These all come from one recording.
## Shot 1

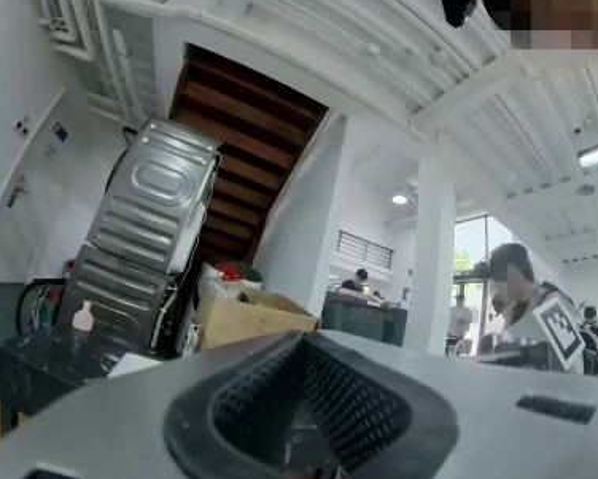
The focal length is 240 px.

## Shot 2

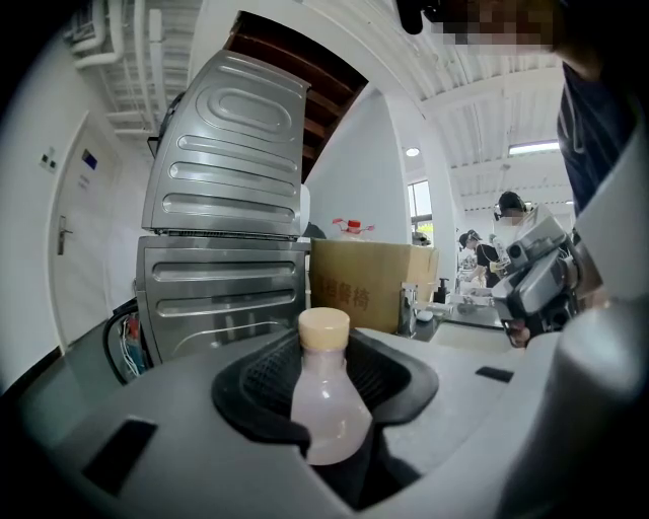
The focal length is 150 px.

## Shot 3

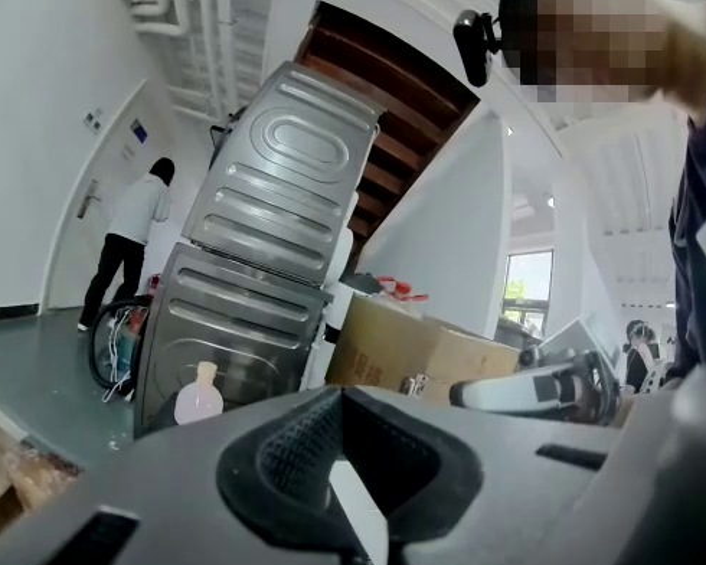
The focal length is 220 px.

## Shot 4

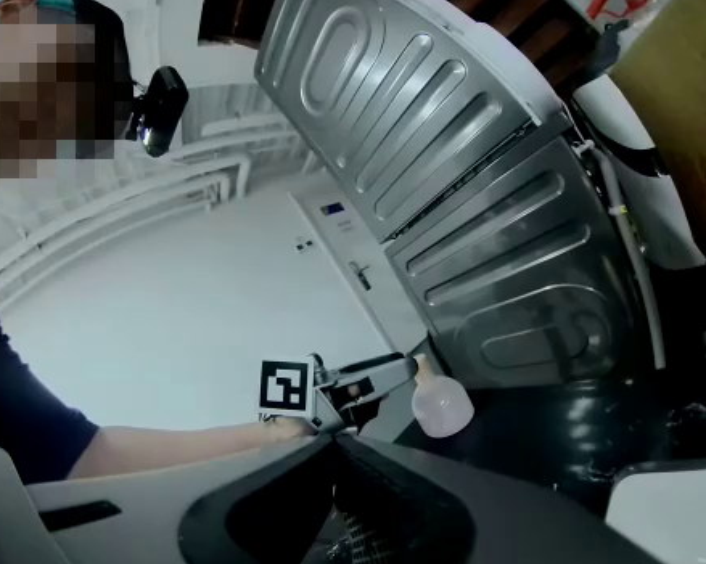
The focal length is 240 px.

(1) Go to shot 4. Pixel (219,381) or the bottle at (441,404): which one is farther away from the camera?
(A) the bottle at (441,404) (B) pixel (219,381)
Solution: (B) pixel (219,381)
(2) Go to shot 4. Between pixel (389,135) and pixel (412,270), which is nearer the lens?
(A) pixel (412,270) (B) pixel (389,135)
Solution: (B) pixel (389,135)
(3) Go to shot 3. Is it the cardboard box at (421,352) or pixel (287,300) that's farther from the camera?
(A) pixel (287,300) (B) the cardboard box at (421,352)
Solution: (A) pixel (287,300)
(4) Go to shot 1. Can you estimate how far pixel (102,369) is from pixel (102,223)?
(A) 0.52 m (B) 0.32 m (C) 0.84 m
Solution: (C) 0.84 m
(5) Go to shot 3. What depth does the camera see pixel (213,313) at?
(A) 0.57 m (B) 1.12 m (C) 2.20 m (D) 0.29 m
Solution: (A) 0.57 m
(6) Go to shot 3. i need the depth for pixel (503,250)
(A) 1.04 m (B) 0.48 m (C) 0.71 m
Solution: (A) 1.04 m
